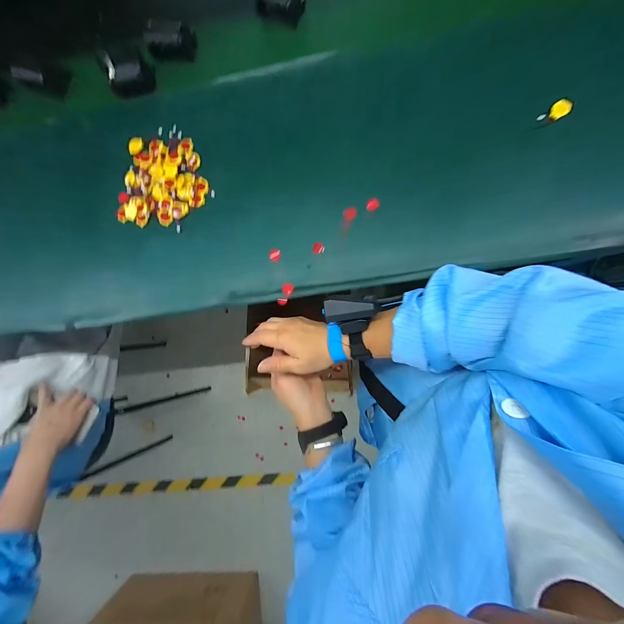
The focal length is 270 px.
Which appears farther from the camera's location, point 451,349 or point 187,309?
point 187,309

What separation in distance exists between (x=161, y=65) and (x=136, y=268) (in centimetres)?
33.6

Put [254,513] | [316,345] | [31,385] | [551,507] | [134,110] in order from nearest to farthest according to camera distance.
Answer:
[551,507], [316,345], [134,110], [31,385], [254,513]

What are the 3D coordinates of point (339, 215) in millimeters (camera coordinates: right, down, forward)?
(40, -139, 395)

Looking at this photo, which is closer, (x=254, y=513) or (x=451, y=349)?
(x=451, y=349)

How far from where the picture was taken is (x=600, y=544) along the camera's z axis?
0.14 m

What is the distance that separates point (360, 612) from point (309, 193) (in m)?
0.45

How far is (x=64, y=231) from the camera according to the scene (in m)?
0.43

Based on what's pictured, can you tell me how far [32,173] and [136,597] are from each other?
158.4 cm

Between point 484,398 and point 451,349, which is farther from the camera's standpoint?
point 451,349

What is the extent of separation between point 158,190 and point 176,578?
1.64m

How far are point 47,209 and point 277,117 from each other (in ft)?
1.29

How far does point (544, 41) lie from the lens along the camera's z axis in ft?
1.17

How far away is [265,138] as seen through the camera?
42.1cm

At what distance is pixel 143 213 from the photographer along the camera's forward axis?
424mm

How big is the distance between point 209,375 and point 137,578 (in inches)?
35.34

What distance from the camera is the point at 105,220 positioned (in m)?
0.43

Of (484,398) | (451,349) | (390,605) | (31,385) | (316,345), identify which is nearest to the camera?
(390,605)

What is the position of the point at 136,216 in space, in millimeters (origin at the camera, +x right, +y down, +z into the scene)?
(-275, -149, 428)

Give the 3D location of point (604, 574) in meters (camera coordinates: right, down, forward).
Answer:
(0.140, 0.126, 0.132)

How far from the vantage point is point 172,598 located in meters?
1.20

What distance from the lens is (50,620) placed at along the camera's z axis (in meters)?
1.23

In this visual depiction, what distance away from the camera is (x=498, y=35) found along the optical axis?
14.71 inches
